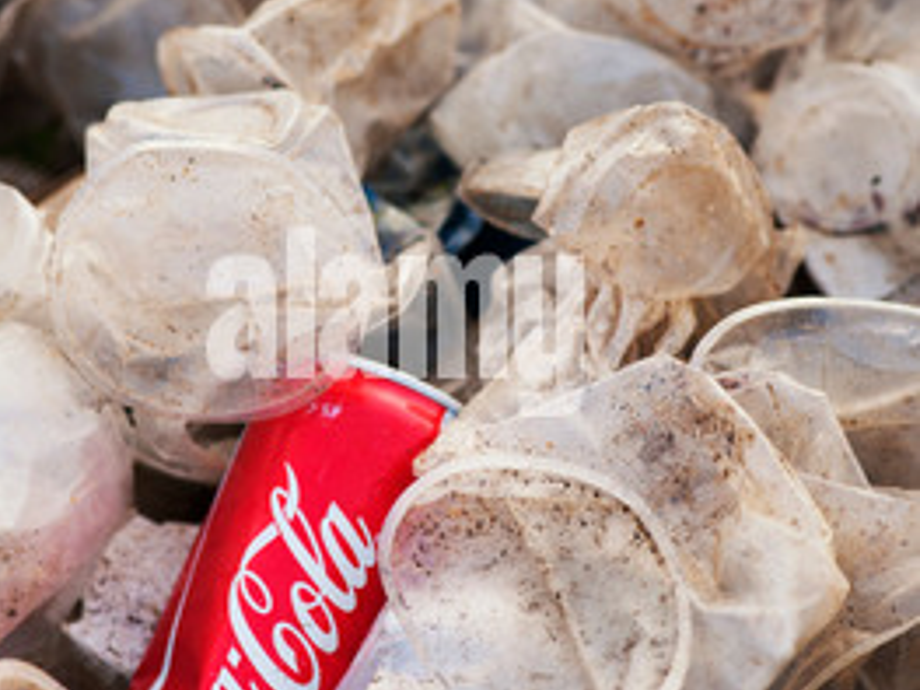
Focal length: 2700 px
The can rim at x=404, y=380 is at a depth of 58.3 centimetres.
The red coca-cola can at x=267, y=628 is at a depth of 56.9 centimetres.
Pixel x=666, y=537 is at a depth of 52.5 centimetres.
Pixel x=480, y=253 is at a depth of 64.6 centimetres.
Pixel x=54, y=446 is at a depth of 59.3 centimetres.
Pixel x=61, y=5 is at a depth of 72.2 centimetres.
